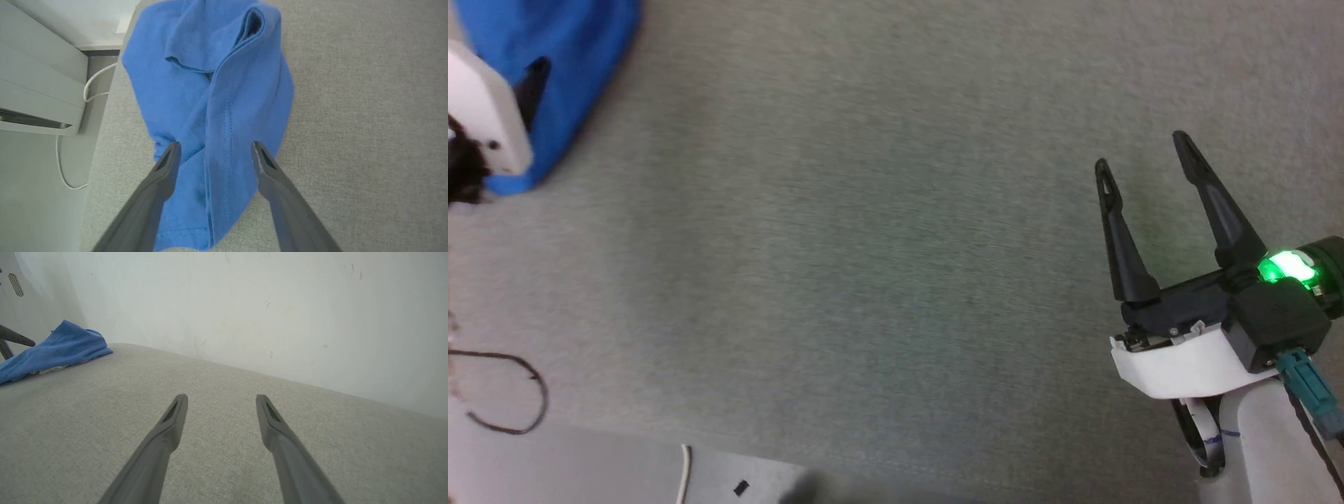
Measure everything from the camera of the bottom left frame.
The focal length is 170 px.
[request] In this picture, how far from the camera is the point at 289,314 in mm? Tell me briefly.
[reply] Looking through the camera, the point at 289,314 is about 419 millimeters away.
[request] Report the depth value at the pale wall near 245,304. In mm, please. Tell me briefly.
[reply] The distance from the camera to the pale wall near 245,304 is 461 millimeters.
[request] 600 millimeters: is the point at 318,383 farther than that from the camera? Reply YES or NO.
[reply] NO.
